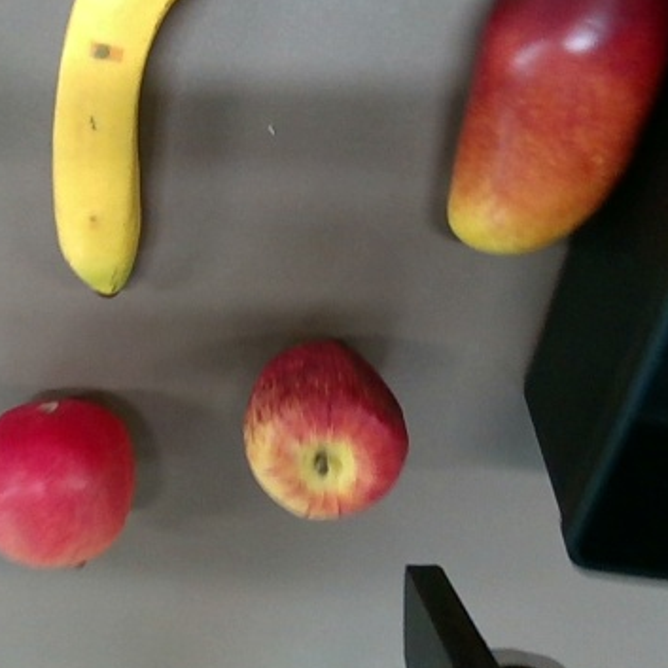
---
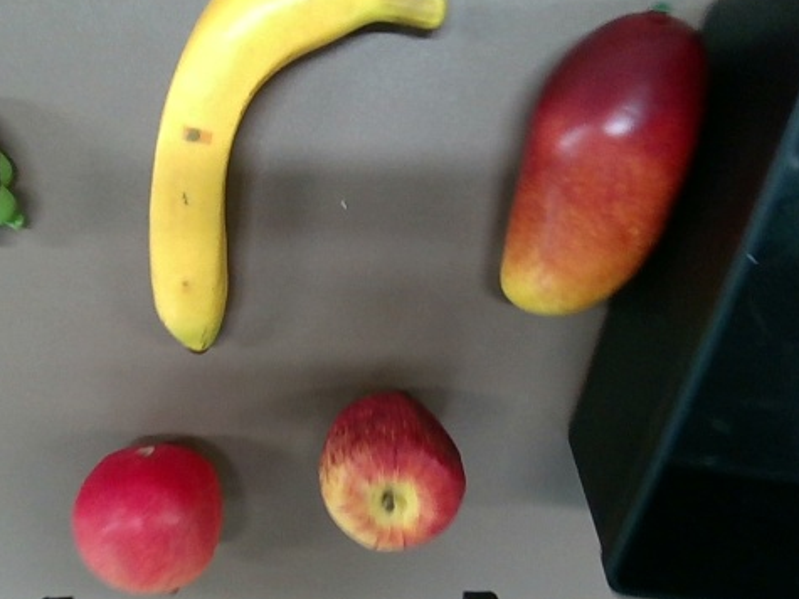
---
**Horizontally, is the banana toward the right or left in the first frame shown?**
Left

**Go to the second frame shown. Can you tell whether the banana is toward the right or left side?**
Left

